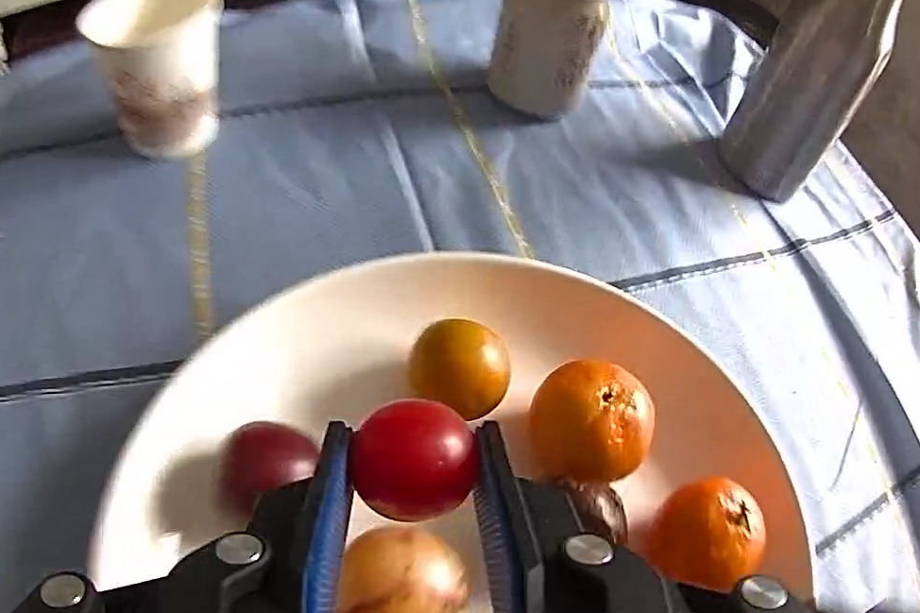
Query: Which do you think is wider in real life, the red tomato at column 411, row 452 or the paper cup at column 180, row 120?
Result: The paper cup.
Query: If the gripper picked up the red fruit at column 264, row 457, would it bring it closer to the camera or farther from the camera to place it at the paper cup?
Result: Farther.
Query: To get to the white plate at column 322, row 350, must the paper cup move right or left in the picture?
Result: Right.
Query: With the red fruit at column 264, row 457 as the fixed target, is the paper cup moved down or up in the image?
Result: Down.
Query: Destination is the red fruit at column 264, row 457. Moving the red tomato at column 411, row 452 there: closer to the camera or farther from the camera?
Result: Farther.
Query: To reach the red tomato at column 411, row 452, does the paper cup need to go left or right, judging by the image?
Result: Right.
